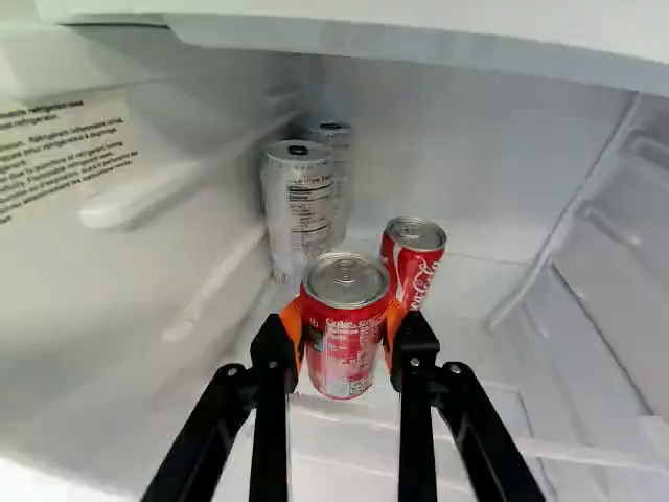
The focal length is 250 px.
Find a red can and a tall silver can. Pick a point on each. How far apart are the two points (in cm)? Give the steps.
Red can: pixel (414, 241), depth ≈ 21.5 cm
Tall silver can: pixel (296, 173), depth ≈ 20.3 cm
Offset across the image ≈ 11.3 cm
Depth offset = 21.5 − 20.3 = 1.2 cm
Straight-line distance = √(offset across the image² + depth offset²) = √(11.3² + 1.2²) = 11.4 cm
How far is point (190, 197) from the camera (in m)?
0.158
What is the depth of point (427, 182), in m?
0.342
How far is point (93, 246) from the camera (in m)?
0.107
